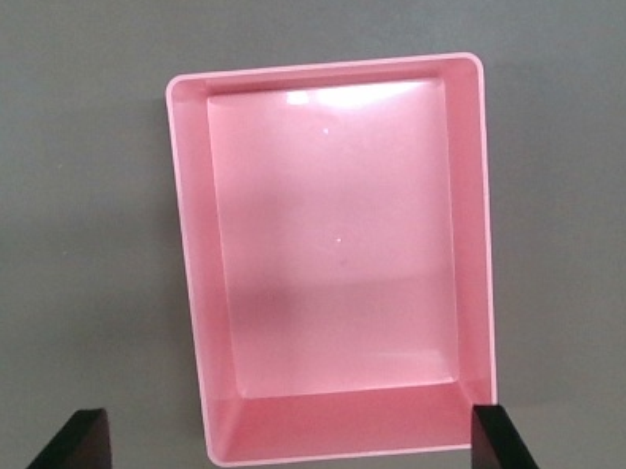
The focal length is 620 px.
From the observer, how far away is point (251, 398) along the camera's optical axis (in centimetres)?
61.5

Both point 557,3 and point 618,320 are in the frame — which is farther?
point 618,320

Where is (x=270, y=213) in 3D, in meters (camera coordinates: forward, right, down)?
(0.579, -0.040, -0.021)

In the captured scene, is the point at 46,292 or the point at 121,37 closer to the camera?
the point at 121,37

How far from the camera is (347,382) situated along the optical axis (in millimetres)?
610

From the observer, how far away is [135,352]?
0.610m

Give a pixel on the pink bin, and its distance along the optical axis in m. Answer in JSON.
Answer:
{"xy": [338, 254], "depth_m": 0.584}

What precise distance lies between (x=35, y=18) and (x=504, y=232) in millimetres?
475

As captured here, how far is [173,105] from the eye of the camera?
0.469m

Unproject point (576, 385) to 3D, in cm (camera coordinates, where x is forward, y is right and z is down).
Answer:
(60.6, 26.0, 14.9)

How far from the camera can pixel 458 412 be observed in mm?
558

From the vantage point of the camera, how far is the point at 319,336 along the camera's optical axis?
0.602m

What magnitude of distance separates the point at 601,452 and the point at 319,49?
1.592 ft

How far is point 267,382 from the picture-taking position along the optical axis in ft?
2.011

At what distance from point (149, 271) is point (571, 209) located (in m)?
0.404

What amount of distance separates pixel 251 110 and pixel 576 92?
299mm

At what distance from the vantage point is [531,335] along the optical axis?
0.596 metres

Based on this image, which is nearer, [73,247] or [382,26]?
[382,26]
